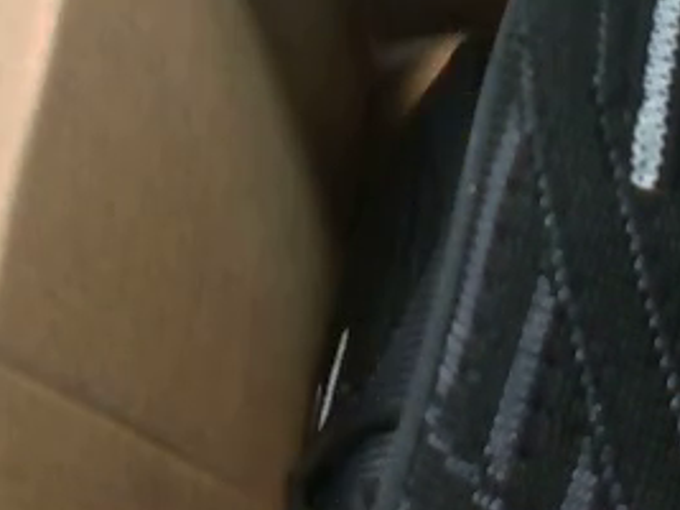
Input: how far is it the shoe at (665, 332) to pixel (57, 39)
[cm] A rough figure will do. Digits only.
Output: 18
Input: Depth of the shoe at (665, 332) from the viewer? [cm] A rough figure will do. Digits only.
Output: 12
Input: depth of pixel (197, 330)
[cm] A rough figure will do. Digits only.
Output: 32
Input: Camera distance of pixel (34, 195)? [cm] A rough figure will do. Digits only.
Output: 27
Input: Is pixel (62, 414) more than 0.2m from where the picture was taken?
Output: Yes.
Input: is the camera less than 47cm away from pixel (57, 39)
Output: Yes.
